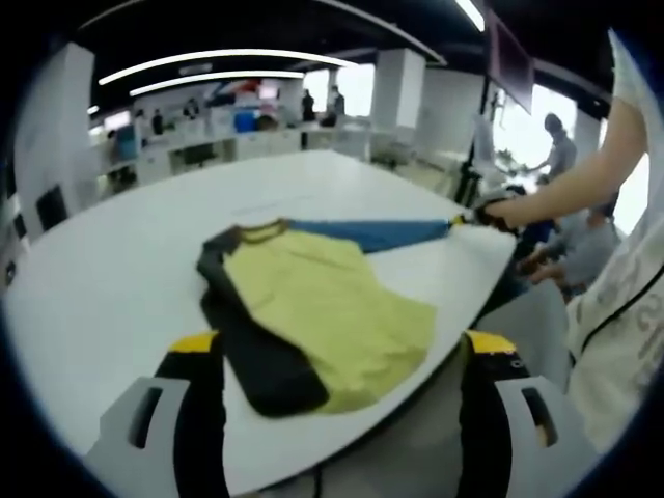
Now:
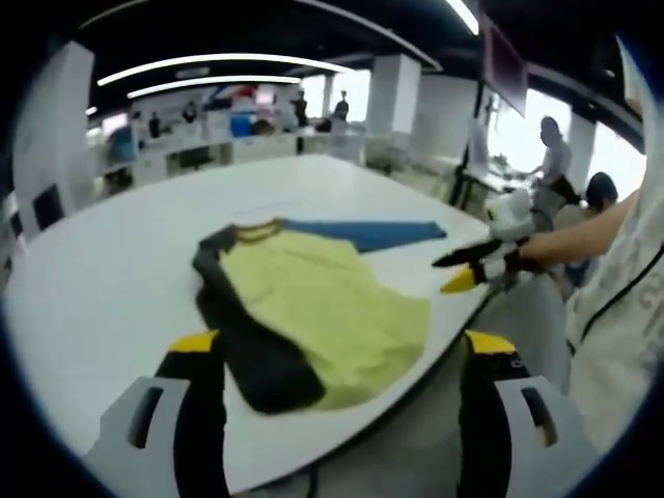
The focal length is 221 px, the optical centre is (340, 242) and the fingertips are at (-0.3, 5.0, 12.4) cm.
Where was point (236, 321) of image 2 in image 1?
[239, 324]
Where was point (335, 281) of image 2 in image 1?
[340, 284]
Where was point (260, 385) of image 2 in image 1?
[264, 389]
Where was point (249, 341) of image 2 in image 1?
[252, 345]
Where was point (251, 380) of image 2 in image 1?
[255, 384]
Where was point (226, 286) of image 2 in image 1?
[230, 290]
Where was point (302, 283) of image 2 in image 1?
[306, 286]
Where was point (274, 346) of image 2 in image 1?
[277, 350]
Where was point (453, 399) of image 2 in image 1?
[455, 400]
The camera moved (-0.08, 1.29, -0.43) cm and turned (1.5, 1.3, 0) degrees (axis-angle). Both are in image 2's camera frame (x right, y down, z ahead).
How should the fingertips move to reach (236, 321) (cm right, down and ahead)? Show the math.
In image 1: (239, 324)
Lens distortion: too large to triangulate
Depth ≈ 27.2 cm
Right of the camera ≈ -14.6 cm
Down from the camera ≈ 11.0 cm
Offset = (right, down, depth) - fingertips = (-14.6, 11.0, 27.2) - (-0.3, 5.0, 12.4) = (-14.3, 6.0, 14.8) cm
Would closing now pinch that exact spot? no
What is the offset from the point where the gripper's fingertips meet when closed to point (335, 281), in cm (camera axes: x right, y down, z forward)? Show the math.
In image 1: (340, 284)
Lens distortion: small
Without the rotation = (340, 284) rotated by (-1.5, -1.3, 0) degrees = (335, 290)
Parallax in y = 290 - 281 = 9 px, too small to triangulate
Depth ≈ 38.1 cm
Right of the camera = (x - centre x) * depth / focal length = (335 - 340) * 38.1 / 221 = -0.9 cm
Down from the camera = (y - centre y) * depth / focal length = (281 - 242) * 38.1 / 221 = 6.7 cm
Offset = (right, down, depth) - fingertips = (-0.9, 6.7, 38.1) - (-0.3, 5.0, 12.4) = (-0.6, 1.7, 25.7) cm
Would closing now pinch that exact spot? no
